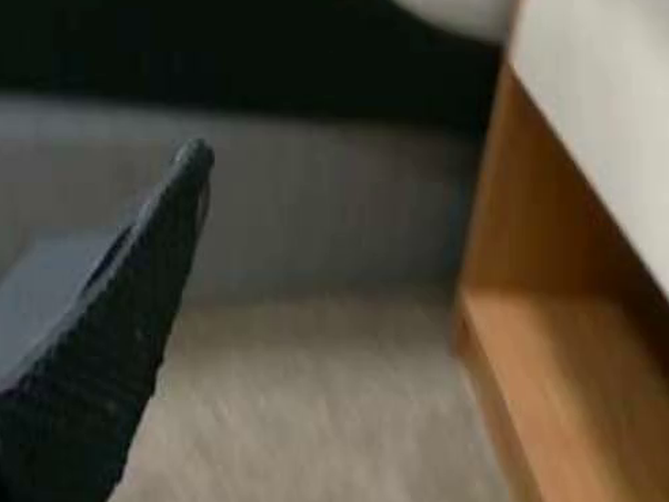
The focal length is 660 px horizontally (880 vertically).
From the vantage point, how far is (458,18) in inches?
22.07

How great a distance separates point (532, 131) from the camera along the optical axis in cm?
57.7

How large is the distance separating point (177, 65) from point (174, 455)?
0.765ft

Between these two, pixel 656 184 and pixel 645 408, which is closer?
pixel 656 184

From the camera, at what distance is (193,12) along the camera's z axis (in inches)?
21.81

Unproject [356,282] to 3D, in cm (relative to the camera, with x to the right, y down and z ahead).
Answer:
(2.5, 2.3, 69.0)

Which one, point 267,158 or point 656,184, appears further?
point 267,158

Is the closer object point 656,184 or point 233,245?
point 656,184

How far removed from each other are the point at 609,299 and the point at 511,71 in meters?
0.239

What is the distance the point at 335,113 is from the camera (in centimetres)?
61.4

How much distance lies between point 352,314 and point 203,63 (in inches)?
8.79

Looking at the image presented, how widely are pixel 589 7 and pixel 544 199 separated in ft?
0.691

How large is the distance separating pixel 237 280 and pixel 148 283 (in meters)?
0.563

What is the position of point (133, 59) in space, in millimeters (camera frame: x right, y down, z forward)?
(-159, -117, 562)

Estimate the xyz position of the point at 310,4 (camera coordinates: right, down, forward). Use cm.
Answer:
(-1.9, -15.7, 56.5)

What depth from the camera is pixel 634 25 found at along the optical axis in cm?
37.3

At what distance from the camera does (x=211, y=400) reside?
55.9 cm

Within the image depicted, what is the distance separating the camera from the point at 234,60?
58.0 centimetres

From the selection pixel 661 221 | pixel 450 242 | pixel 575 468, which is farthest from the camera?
pixel 450 242

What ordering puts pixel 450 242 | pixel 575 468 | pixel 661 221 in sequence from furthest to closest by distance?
pixel 450 242
pixel 575 468
pixel 661 221

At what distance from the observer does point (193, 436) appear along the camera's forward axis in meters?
0.536

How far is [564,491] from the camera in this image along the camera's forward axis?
48.7 cm

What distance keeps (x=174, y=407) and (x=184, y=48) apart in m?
0.217
